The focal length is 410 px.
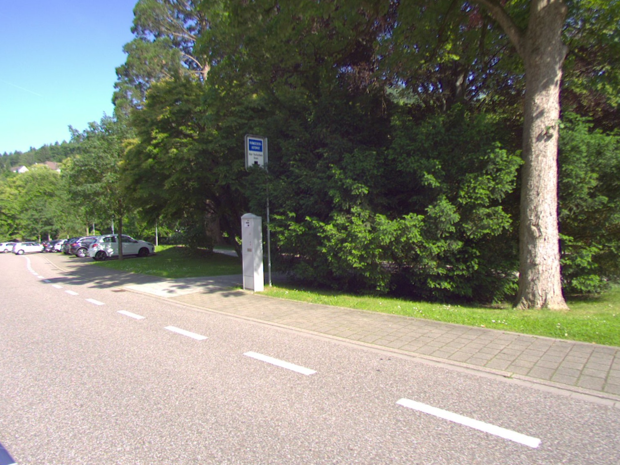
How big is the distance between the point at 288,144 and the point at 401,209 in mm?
2937

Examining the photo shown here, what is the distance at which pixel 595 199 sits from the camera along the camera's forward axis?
7.44 metres

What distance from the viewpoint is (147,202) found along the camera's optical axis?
741 inches

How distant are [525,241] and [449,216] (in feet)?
4.50

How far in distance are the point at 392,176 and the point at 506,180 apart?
7.47ft

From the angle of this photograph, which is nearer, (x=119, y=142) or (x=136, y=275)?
(x=136, y=275)

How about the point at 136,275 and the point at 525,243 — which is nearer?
the point at 525,243

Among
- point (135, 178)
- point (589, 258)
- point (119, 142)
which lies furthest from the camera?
point (119, 142)

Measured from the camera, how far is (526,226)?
315 inches

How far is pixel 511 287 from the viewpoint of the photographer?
27.7 feet

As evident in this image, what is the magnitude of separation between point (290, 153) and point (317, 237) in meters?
1.92

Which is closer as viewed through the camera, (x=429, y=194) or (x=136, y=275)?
(x=429, y=194)

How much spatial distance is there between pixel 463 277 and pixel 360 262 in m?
2.38

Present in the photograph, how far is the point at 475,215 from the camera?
7.66 m

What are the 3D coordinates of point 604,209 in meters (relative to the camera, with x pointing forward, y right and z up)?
(7.71, 5.44, 0.41)

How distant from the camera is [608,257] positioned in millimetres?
7979

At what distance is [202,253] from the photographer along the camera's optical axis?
83.0 feet

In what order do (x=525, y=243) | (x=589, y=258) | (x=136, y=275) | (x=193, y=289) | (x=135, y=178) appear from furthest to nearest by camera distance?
(x=135, y=178)
(x=136, y=275)
(x=193, y=289)
(x=589, y=258)
(x=525, y=243)

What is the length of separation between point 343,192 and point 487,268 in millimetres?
3154

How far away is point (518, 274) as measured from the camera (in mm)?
8559

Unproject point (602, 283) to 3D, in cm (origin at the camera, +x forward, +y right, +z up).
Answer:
(788, 551, -92)

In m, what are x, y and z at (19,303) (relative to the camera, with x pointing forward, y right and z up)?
(9.17, -6.55, -1.54)

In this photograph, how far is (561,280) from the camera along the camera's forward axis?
7.05 metres
